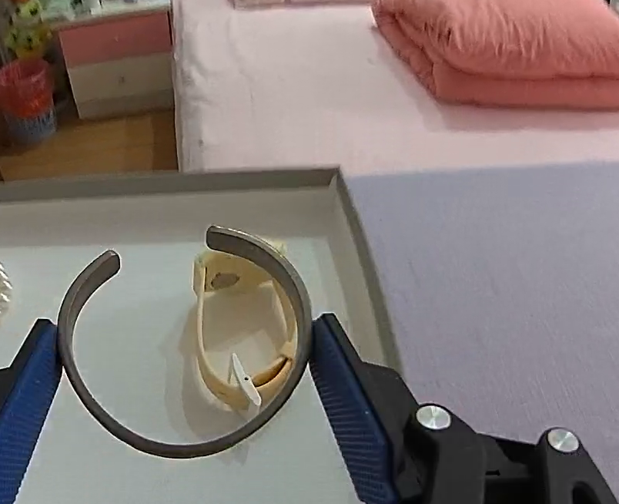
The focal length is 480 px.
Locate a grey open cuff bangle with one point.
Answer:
[81, 383]

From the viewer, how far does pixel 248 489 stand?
0.18 metres

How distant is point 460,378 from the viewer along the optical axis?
0.22 meters

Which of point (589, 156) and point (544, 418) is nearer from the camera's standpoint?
point (544, 418)

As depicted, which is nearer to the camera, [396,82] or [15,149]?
[396,82]

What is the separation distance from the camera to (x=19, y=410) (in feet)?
0.25

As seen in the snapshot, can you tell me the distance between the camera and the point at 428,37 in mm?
1072

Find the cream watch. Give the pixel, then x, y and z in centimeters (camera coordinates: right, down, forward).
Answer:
[235,360], at (-2.8, 4.4, 18.6)

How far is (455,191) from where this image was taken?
0.33 m

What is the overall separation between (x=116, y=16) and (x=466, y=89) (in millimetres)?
1250

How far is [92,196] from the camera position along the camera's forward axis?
26.6 cm

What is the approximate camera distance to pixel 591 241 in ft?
0.97

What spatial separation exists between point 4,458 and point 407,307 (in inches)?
8.40

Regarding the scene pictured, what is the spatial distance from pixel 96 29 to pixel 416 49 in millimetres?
1152

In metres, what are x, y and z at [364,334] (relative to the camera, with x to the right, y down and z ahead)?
(0.027, 0.039, 0.222)

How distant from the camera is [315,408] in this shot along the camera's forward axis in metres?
0.20

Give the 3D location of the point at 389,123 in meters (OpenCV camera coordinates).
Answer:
(0.176, -0.263, 0.972)

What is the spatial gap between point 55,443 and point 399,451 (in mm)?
167

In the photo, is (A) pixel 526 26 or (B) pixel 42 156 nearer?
(A) pixel 526 26
